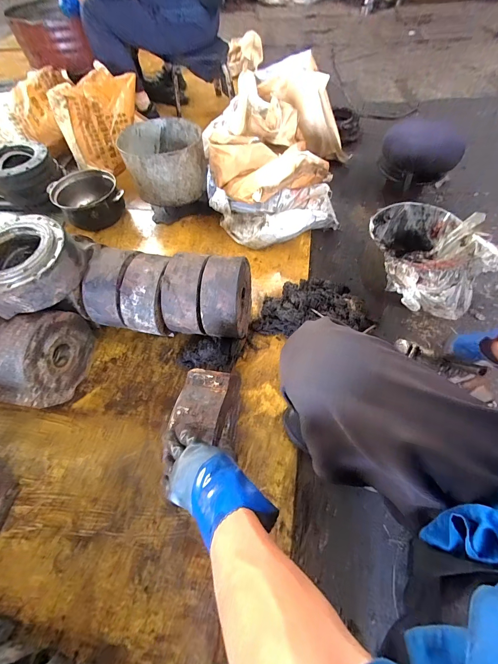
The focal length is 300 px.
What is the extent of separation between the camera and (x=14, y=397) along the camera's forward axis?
29.31 inches

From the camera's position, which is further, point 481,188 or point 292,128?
point 481,188

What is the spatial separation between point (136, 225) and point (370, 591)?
4.298 ft

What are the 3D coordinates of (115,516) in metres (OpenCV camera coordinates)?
(-0.282, 0.396, 0.702)

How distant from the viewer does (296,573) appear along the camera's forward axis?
0.925 feet

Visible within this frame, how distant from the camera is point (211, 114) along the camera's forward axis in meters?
1.736

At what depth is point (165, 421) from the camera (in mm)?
804

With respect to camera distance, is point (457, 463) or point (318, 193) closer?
point (457, 463)

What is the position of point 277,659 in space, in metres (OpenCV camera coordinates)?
(0.021, 0.214, 0.209)

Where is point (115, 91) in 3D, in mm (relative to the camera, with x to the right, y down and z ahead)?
(-530, -981, 1197)

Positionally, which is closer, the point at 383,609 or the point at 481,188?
the point at 383,609

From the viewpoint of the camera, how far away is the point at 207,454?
47.0cm

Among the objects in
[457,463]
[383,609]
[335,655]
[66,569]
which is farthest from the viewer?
[66,569]

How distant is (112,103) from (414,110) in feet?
5.682

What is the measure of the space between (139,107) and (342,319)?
1580 millimetres

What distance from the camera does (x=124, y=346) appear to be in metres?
0.923

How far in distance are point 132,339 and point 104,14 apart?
1.436 meters

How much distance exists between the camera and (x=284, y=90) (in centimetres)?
117.0

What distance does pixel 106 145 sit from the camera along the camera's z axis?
4.098 feet

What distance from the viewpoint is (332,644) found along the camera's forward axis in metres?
0.219

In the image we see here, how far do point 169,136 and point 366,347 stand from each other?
3.943ft

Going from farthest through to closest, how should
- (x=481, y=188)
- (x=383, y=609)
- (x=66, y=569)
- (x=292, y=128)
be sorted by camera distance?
(x=481, y=188) → (x=292, y=128) → (x=66, y=569) → (x=383, y=609)

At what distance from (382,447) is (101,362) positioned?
821 millimetres
